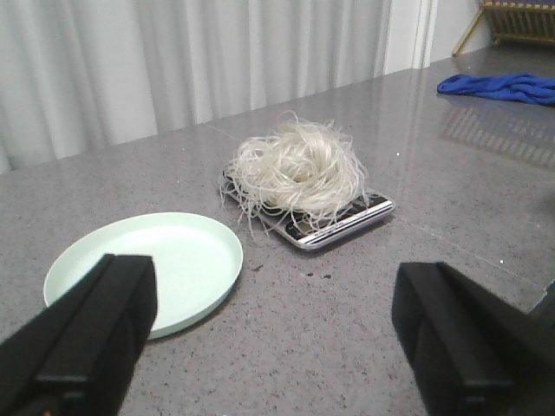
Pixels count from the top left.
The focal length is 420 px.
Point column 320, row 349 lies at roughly 34 centimetres from the camera.
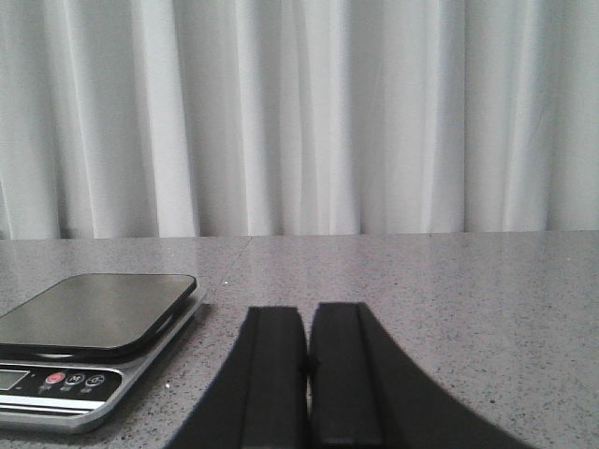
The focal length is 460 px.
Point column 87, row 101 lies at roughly 71 centimetres from the camera.
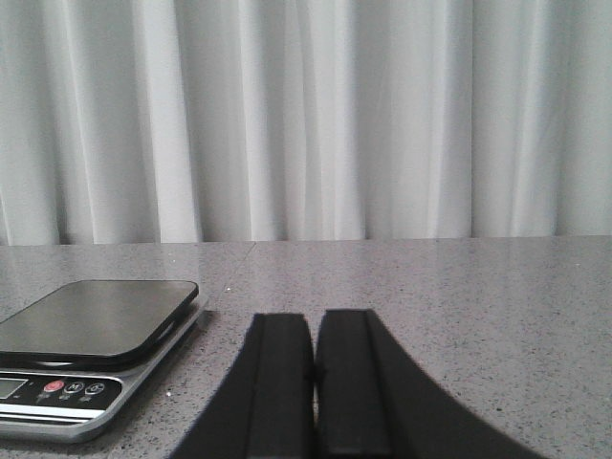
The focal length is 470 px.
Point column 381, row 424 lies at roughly 7 centimetres from the camera.
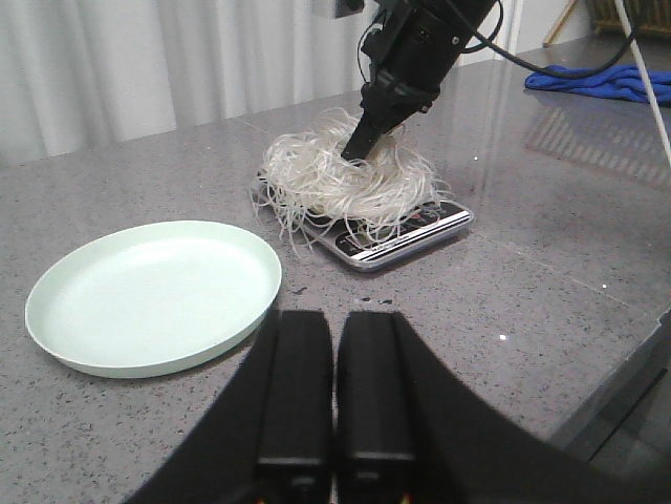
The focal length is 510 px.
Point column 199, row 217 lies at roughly 52 centimetres from the camera.
